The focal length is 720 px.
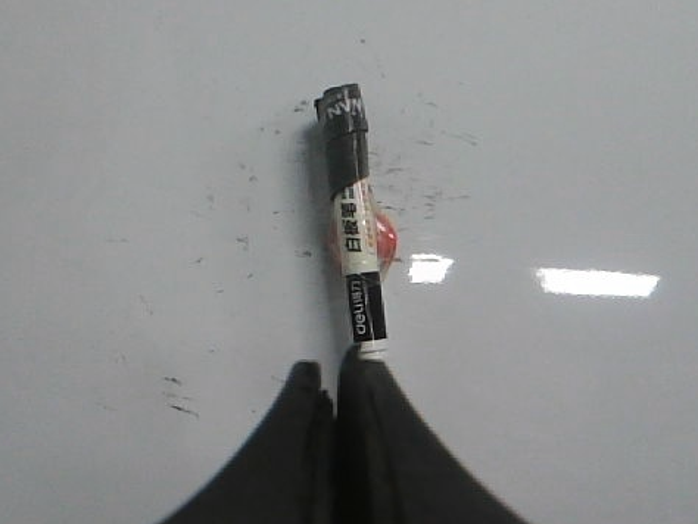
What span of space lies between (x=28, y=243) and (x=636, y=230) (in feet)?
0.881

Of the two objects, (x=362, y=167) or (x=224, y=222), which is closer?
(x=362, y=167)

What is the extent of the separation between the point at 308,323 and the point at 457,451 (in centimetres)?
8.5

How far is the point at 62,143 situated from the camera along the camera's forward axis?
1.065 feet

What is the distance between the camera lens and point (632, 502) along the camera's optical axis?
31.4 cm

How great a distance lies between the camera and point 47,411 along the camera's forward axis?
1.037 feet

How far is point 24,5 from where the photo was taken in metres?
0.330

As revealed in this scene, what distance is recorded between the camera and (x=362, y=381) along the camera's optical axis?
11.3 centimetres

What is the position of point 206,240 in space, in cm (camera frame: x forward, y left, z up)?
(32.1, 6.3, 1.0)

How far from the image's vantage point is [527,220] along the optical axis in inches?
12.60

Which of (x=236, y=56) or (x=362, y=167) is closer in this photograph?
(x=362, y=167)

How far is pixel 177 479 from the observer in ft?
1.029

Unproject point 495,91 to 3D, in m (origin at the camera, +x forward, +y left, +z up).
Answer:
(0.324, -0.066, 0.076)

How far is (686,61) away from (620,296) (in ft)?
0.360

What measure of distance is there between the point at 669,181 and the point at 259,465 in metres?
0.285

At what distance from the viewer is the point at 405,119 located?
32.4 cm

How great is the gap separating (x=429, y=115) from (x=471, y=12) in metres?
0.051

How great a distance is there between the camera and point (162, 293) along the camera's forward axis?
0.319 m

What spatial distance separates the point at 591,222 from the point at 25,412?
26.1 centimetres

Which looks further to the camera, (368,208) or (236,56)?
(236,56)

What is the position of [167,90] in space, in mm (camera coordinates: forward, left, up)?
(326, 82, 78)
